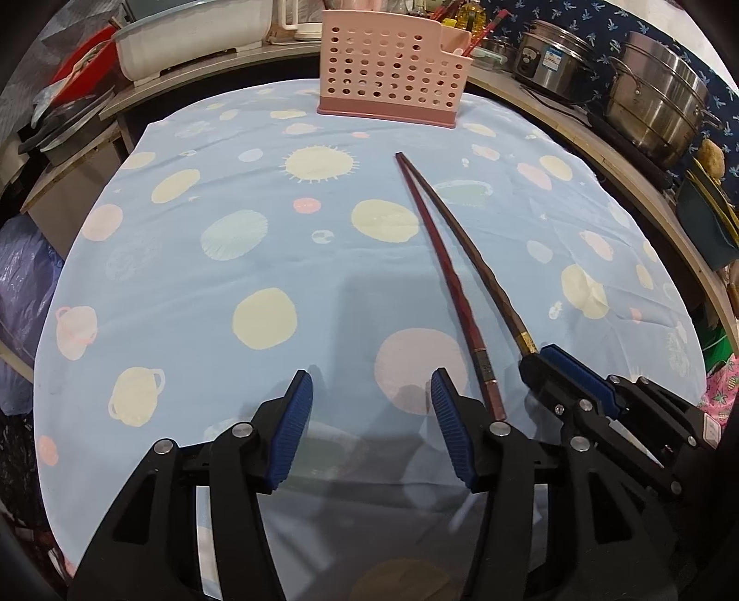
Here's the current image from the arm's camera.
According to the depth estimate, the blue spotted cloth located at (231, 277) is 15.5 cm from the camera.
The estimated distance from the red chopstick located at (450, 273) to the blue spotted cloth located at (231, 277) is 13.2 cm.
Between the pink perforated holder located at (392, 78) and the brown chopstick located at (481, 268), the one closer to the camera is the brown chopstick.
